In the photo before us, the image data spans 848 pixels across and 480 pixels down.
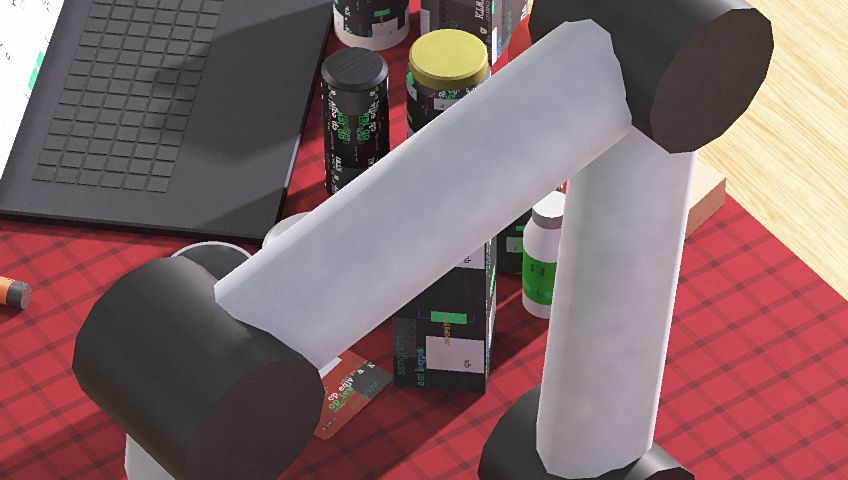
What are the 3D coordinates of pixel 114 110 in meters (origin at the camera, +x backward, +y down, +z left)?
(-2.841, -0.108, 0.259)

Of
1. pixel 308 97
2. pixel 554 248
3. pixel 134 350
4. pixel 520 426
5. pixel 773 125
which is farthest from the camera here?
pixel 773 125

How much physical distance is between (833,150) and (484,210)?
1.936 metres

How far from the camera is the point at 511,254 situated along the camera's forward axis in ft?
8.825

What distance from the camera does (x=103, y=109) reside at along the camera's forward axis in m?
2.842

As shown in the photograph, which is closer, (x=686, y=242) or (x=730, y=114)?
(x=730, y=114)

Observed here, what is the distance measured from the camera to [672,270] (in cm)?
225.2

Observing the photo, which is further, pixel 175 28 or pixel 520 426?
pixel 175 28

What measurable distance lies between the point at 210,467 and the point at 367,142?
0.725 m

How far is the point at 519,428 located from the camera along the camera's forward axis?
7.836ft

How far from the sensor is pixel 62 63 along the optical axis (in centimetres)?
288.5

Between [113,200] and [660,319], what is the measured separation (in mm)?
643

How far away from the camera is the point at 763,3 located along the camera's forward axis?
163.96 inches

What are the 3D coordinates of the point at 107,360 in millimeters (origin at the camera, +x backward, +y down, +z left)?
(-2047, 73, 191)

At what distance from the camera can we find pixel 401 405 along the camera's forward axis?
260.9 centimetres

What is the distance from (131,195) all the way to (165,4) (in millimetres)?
241

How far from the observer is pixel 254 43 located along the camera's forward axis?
2901mm
